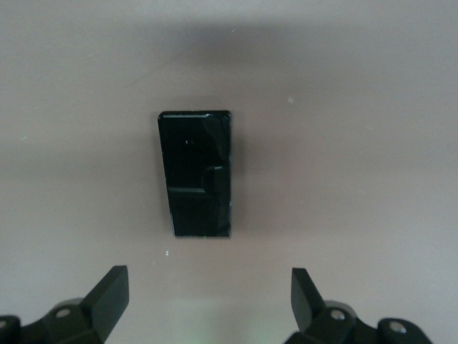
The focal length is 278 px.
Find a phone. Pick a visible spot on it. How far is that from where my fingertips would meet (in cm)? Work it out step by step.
Where the fingertips would meet: at (212, 273), depth ~ 16.4 cm
Phone: at (195, 174), depth ~ 30.0 cm
Forward = object depth - fingertip depth = 30.0 - 16.4 = 13.6 cm
Right of the fingertips ~ -2.7 cm
Down from the fingertips ~ -5.8 cm
Straight-line distance = sqrt(forward**2 + right**2 + down**2) = sqrt(13.6**2 + (-2.7)**2 + (-5.8)**2) = 15.0 cm
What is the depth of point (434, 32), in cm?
24.4
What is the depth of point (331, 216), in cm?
34.4
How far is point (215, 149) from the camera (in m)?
0.285
